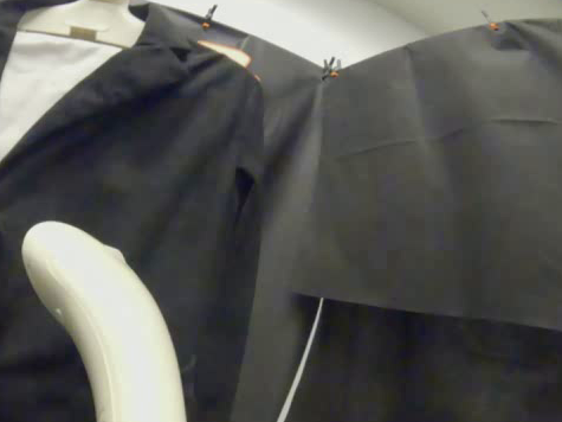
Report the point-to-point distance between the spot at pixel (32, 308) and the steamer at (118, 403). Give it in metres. 0.170 m.
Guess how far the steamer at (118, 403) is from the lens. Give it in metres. 0.089 m.
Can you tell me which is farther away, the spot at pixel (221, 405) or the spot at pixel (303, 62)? The spot at pixel (303, 62).
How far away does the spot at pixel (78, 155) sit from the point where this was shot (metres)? 0.256 m.
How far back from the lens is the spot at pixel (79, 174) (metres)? 0.255 m.
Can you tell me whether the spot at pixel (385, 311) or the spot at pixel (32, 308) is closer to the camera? The spot at pixel (32, 308).
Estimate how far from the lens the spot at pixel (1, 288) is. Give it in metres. 0.197 m.
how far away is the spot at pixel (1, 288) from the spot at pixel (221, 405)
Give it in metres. 0.280 m.
